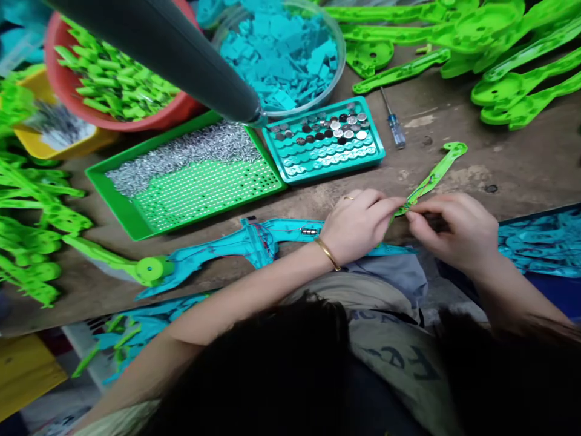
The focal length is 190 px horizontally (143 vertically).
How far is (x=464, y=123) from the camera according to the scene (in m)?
0.197

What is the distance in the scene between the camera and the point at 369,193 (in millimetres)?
199

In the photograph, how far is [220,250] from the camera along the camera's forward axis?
0.326m

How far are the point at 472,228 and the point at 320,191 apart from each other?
18.6cm

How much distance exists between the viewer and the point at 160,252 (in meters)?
0.383

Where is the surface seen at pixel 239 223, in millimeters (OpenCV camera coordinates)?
(-74, 12, 321)

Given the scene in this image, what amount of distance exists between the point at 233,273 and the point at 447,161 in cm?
38.0

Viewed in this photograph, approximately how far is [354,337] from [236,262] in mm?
218

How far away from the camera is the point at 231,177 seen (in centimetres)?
30.1

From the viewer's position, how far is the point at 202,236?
0.348 metres

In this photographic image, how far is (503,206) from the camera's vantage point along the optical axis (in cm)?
19.4

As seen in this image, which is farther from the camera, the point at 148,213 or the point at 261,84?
the point at 148,213

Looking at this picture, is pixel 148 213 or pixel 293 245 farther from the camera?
pixel 148 213

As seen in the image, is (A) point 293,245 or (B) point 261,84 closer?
(B) point 261,84

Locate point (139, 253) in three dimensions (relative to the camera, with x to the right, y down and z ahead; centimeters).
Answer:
(-24.9, 8.0, 39.7)

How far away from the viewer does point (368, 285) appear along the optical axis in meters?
0.317

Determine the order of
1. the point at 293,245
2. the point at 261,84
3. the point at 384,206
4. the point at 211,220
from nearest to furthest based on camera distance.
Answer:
1. the point at 384,206
2. the point at 261,84
3. the point at 293,245
4. the point at 211,220

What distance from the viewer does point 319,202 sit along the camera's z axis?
0.273 meters

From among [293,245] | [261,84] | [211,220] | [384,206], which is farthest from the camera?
[211,220]

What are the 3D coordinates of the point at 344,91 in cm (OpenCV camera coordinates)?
(7.1, -21.8, 24.1)

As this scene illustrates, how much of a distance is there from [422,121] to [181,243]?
0.430 metres

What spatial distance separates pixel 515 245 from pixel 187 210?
84.3cm

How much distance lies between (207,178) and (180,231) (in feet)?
0.415
